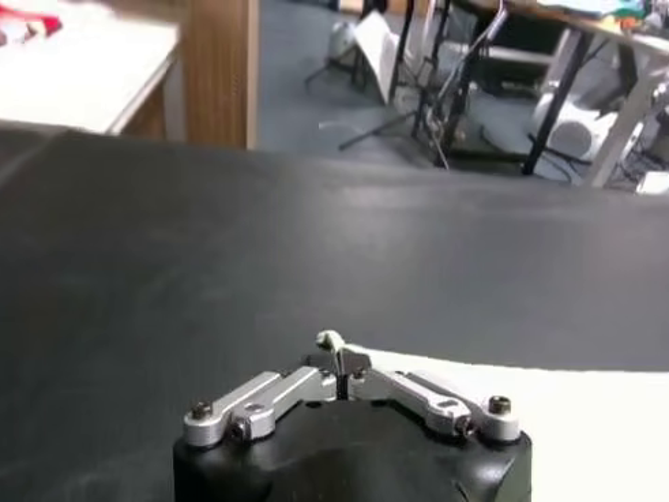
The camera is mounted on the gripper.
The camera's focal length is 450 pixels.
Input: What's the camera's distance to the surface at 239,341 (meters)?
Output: 0.24 meters
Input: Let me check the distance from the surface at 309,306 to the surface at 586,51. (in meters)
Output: 2.25 meters
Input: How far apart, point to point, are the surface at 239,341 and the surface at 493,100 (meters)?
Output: 3.57 meters
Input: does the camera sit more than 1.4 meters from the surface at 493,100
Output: yes
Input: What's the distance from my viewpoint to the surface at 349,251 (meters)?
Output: 0.31 meters
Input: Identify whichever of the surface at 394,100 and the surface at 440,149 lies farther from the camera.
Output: the surface at 394,100
